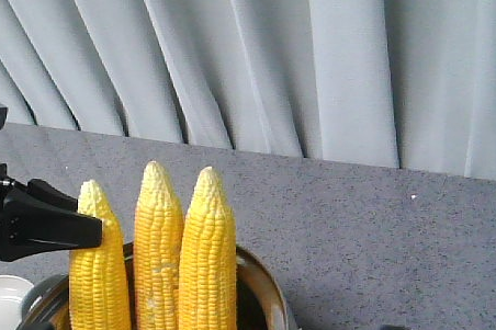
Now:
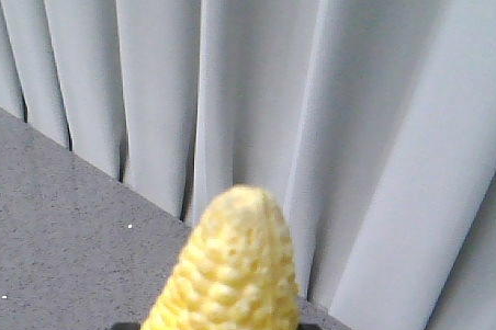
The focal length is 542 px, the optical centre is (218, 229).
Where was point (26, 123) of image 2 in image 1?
[38, 125]
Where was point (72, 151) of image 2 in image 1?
[82, 130]
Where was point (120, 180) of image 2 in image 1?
[126, 135]
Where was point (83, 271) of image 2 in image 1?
[120, 204]
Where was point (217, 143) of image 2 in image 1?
[181, 56]
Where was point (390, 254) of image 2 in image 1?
[341, 78]
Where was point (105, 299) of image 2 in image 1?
hidden
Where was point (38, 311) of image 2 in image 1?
hidden
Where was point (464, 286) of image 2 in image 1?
[408, 76]
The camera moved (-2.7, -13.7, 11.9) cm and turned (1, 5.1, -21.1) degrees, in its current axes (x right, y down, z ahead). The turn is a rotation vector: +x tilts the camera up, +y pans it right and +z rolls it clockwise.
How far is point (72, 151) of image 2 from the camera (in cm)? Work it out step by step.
In image 1: (82, 130)
Lens distortion: small
With the camera's turn undone = (82, 130) rotated by (-1, -5.1, 21.1) degrees = (76, 85)
Disparity in y = 85 − 151 = -66 px
Pixels from centre = 85 − 229 = -144 px
Depth = (focal length × move down − pixels from centre × move ahead) / disparity = (542 × (-13.7) − (-144) × 11.9) / (-66) = (-7425.4 − (-1713.6)) / (-66) = -5711.8 / (-66) = 86.5 cm
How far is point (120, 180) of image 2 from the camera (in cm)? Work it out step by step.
In image 1: (126, 135)
Lens distortion: small
With the camera's turn undone = (126, 135) rotated by (-1, -5.1, 21.1) degrees = (116, 107)
Disparity in y = 107 − 180 = -73 px
Pixels from centre = 107 − 229 = -122 px
Depth = (focal length × move down − pixels from centre × move ahead) / disparity = (542 × (-13.7) − (-122) × 11.9) / (-73) = (-7425.4 − (-1451.8)) / (-73) = -5973.6 / (-73) = 81.8 cm
